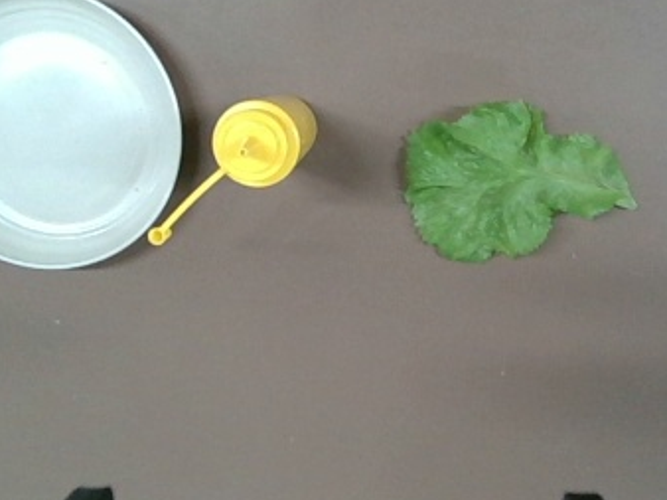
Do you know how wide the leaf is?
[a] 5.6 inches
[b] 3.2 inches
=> a
